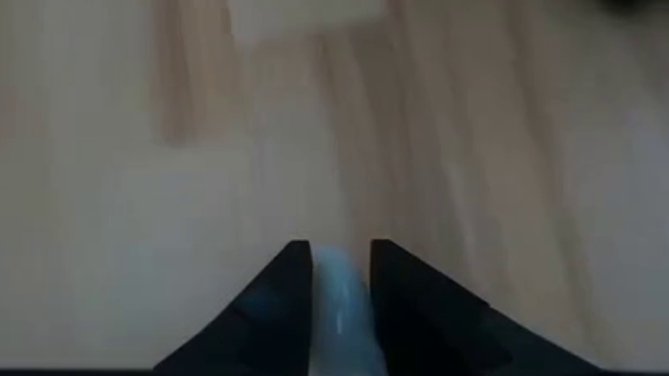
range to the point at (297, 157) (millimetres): 133
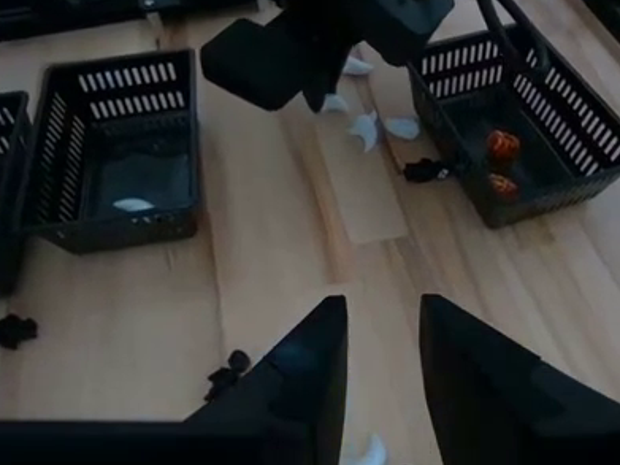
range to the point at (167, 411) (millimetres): 303
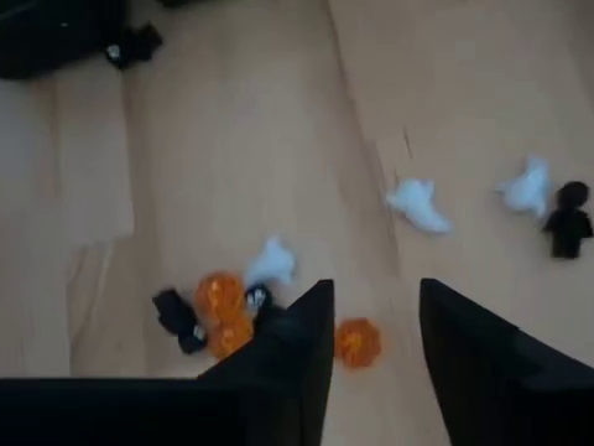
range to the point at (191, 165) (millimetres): 240
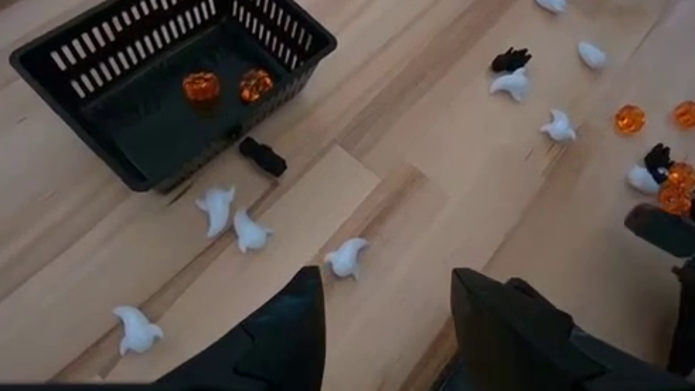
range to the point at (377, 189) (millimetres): 326
